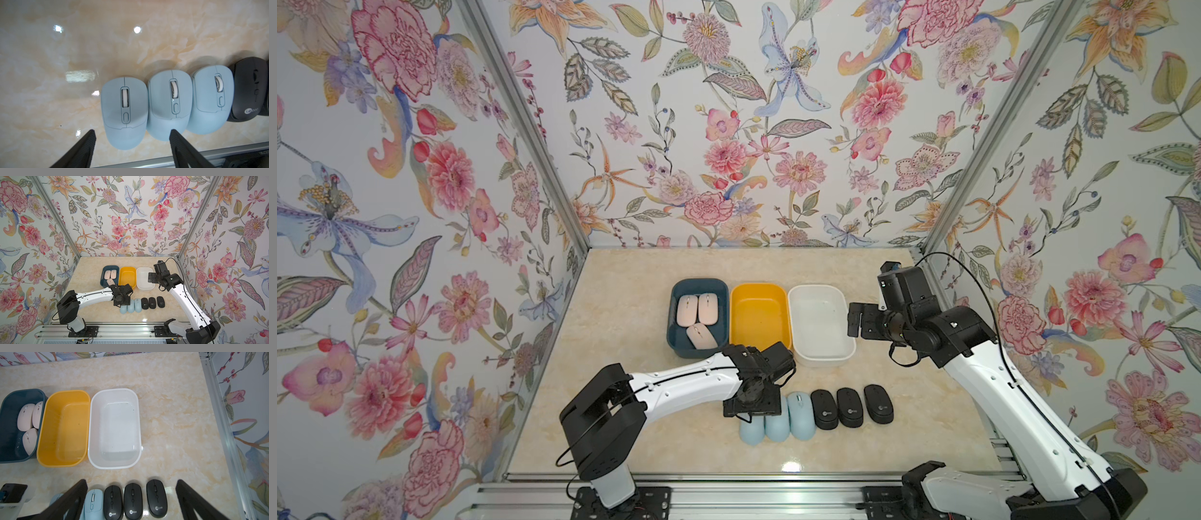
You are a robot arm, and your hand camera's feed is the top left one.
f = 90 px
Q: How deep is the end blue mouse at (124,112) relative to the fingertips, in the gripper's pointing direction? Roughly is fine.
A: 20 mm
Q: To aim at the end blue mouse at (124,112), where should the TCP go, across and up or down? Roughly is fine.
A: 11 mm to the left; 10 mm up
